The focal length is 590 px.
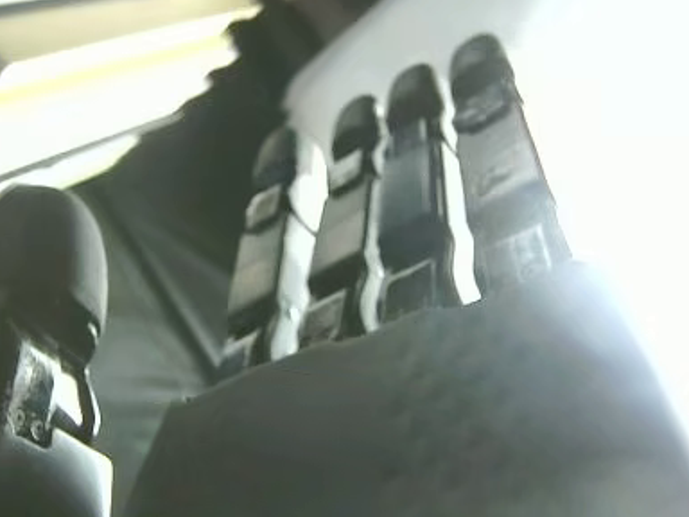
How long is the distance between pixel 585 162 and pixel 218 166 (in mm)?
643

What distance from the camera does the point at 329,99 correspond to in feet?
2.809

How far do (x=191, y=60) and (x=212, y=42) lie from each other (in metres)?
0.022

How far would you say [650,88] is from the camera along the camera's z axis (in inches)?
25.60

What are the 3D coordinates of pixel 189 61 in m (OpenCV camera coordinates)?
(-0.088, -0.112, 0.328)

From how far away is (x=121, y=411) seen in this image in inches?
33.95

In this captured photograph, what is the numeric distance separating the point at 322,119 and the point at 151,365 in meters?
0.466

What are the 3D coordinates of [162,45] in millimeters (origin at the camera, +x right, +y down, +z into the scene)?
(-96, -112, 303)

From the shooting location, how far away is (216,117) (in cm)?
111.7

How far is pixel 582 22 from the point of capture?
64.2 centimetres

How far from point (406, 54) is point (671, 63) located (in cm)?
29.3

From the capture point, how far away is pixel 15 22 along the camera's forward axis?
0.738 ft

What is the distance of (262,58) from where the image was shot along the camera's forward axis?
1136 millimetres

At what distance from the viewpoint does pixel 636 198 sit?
735 millimetres

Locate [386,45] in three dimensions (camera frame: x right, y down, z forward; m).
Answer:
(0.053, -0.274, 0.764)

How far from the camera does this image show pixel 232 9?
0.326 metres
